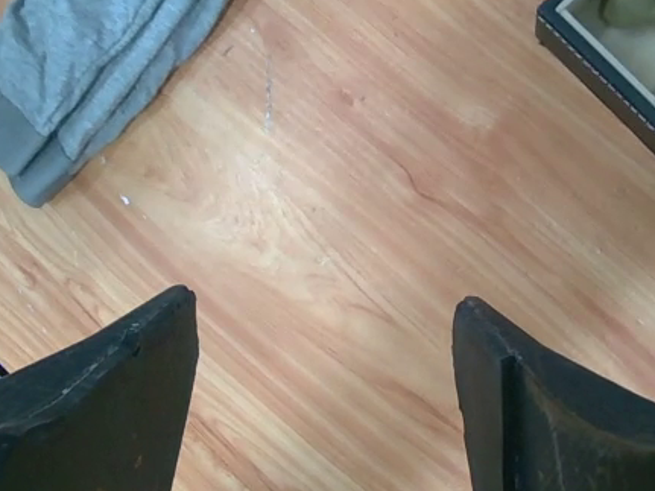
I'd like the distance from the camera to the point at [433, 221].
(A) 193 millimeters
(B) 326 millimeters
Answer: (B)
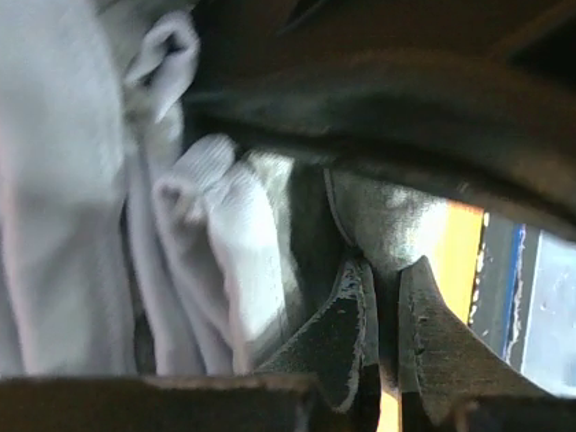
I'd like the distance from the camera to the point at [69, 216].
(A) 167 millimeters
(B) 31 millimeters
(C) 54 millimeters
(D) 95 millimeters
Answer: (D)
